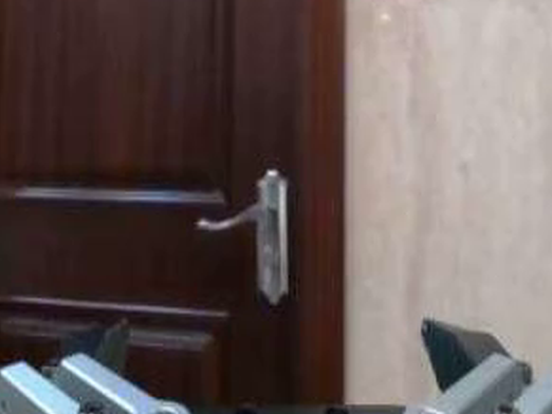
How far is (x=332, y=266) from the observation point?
0.838 meters

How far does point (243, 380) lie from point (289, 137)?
0.293 m

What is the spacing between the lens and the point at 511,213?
0.815 metres

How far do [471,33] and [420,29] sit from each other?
65 millimetres

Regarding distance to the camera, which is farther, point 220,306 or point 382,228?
point 220,306

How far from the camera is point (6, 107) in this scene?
1.046 m

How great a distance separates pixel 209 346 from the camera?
99.9 cm

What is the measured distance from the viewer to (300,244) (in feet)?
2.812

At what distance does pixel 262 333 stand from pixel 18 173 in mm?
466

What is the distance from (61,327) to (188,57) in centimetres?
40.1

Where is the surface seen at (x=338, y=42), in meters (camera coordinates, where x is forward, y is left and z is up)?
(0.823, -0.083, 0.165)

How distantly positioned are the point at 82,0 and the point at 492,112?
0.660 meters

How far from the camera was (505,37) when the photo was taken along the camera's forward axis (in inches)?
31.77

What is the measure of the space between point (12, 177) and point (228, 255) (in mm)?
395

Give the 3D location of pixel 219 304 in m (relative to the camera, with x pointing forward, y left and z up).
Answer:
(0.992, 0.090, -0.113)

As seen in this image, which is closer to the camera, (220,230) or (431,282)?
(431,282)

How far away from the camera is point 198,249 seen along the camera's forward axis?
995mm

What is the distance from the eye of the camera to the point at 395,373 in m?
0.849

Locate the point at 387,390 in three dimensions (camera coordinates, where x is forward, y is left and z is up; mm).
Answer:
(842, -146, -178)

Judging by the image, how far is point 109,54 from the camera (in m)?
1.010

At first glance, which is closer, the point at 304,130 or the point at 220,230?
the point at 304,130
